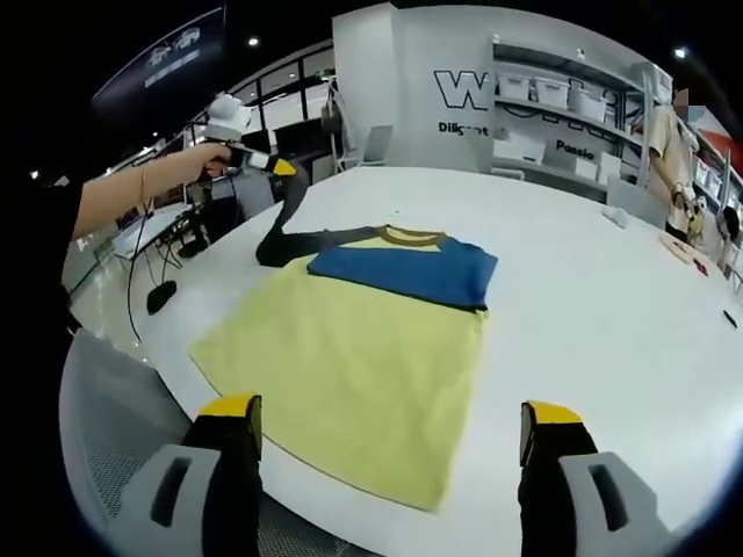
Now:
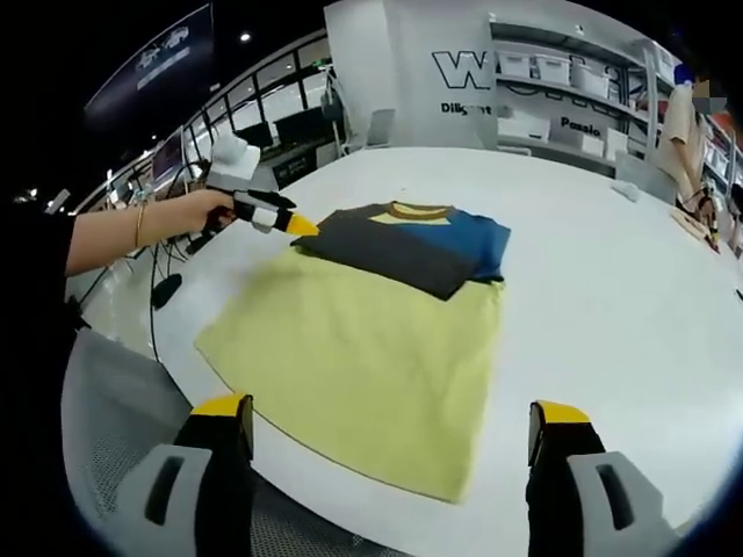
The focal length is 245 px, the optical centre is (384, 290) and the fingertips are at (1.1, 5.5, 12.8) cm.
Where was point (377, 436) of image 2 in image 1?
[363, 449]
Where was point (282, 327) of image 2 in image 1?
[276, 341]
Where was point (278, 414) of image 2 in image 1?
[270, 425]
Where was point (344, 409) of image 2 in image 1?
[332, 422]
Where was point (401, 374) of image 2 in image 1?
[387, 390]
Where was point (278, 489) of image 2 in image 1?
[268, 494]
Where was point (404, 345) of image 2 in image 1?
[392, 364]
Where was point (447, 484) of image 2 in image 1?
[427, 495]
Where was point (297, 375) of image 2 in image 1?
[290, 388]
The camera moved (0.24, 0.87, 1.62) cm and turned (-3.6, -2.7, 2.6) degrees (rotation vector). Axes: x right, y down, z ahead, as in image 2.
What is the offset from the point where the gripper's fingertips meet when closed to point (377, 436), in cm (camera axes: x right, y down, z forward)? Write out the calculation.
In image 1: (363, 449)
Lens distortion: too large to triangulate
Depth by eye ≈ 17.2 cm
Right of the camera ≈ -0.5 cm
Down from the camera ≈ 11.7 cm
From the fingertips = (right, down, depth) - fingertips = (-0.5, 11.7, 17.2) - (1.1, 5.5, 12.8) = (-1.6, 6.2, 4.4) cm
Between the fingers? no
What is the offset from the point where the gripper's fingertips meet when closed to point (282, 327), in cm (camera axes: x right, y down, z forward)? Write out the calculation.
In image 1: (276, 341)
Lens distortion: too large to triangulate
Depth by eye ≈ 27.5 cm
Right of the camera ≈ -12.2 cm
Down from the camera ≈ 4.4 cm
From the fingertips = (right, down, depth) - fingertips = (-12.2, 4.4, 27.5) - (1.1, 5.5, 12.8) = (-13.3, -1.1, 14.7) cm
Between the fingers? no
